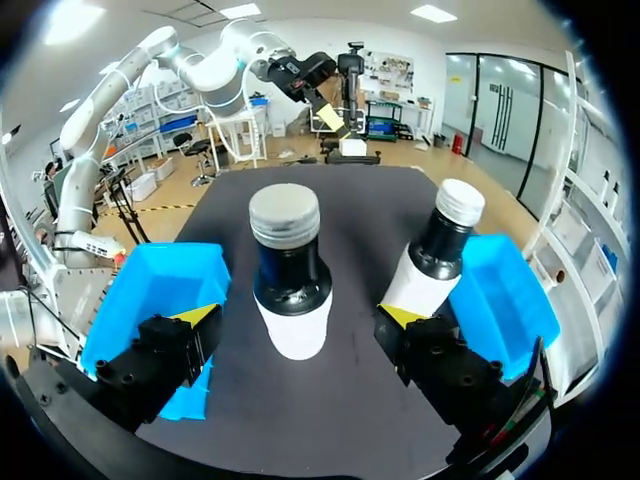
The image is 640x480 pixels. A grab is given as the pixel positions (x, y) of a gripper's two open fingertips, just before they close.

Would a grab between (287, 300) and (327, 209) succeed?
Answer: Yes

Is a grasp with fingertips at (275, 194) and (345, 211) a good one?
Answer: No

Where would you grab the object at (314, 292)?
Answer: [[239, 253], [336, 244]]

